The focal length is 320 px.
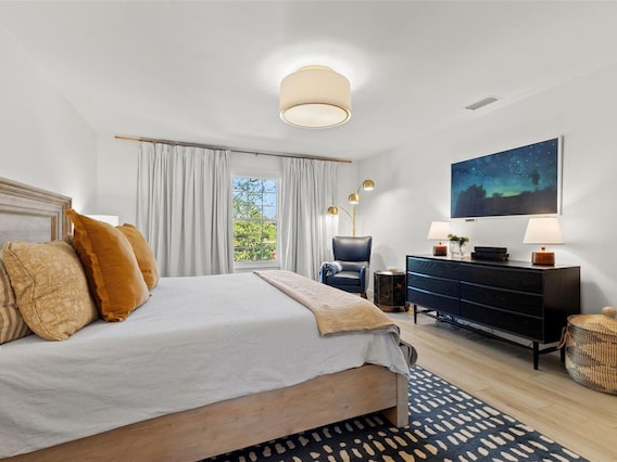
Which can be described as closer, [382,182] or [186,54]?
[186,54]

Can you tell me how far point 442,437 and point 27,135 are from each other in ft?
11.2

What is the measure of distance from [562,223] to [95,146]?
5292 mm

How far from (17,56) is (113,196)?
229 cm

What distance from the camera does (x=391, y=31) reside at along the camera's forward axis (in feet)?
6.62

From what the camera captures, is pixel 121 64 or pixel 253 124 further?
pixel 253 124

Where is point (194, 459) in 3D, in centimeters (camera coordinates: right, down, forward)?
(-50, 101, 142)

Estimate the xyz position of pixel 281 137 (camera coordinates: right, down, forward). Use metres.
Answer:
(-0.35, -1.27, 4.30)

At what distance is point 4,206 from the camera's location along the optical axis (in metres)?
2.06

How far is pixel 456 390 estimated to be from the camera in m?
2.16

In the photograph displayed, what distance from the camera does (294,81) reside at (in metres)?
2.26

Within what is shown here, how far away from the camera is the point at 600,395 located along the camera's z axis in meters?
2.06

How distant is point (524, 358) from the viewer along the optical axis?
2679mm

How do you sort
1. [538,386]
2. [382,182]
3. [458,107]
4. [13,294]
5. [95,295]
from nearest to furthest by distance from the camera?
[13,294], [95,295], [538,386], [458,107], [382,182]

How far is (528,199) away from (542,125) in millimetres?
676

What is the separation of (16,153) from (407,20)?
2755 mm

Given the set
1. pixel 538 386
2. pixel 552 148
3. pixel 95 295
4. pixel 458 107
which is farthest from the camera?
pixel 458 107

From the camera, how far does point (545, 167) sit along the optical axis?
9.12 ft

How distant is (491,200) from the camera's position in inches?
128

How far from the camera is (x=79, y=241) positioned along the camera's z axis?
5.28 ft

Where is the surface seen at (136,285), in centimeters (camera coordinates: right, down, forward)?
(-91, 29, 172)

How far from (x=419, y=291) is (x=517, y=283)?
3.80 feet
